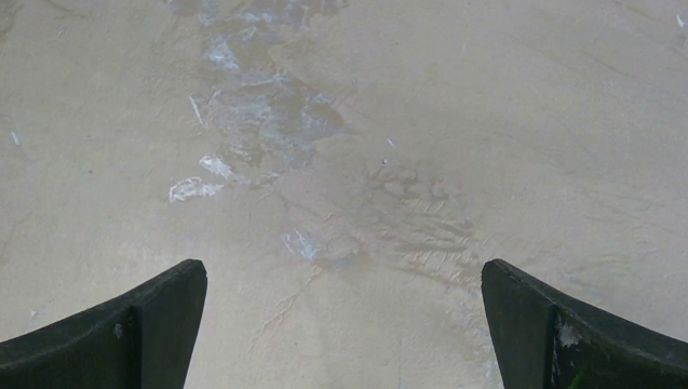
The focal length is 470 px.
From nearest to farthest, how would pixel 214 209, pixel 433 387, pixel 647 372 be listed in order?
pixel 647 372 → pixel 433 387 → pixel 214 209

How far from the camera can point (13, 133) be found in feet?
0.964

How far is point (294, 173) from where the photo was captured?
28.8cm

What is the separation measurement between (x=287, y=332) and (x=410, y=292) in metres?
0.076

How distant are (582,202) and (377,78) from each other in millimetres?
149

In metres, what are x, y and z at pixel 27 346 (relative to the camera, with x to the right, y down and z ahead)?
(-0.055, 0.026, 0.080)

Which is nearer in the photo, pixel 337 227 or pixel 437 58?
pixel 337 227

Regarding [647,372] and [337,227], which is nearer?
[647,372]

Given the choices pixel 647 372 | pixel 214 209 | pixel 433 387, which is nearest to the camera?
pixel 647 372

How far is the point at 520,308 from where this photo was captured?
115 millimetres

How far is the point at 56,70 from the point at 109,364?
0.278 metres

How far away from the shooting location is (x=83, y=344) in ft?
0.266

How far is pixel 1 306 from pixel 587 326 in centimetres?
31.6

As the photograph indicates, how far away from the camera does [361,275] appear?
0.906 feet

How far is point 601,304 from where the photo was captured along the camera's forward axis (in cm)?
27.2

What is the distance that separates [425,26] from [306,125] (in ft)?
0.332

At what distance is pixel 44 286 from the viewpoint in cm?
27.6

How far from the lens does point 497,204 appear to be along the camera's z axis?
0.284m

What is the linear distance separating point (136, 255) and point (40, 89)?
0.126 m

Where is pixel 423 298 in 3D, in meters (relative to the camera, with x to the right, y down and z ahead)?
(0.047, 0.062, 0.273)

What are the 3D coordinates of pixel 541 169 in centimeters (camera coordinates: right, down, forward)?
(12.2, -1.6, 28.8)

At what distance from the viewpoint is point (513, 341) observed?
120 mm

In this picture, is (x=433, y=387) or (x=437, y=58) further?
(x=437, y=58)
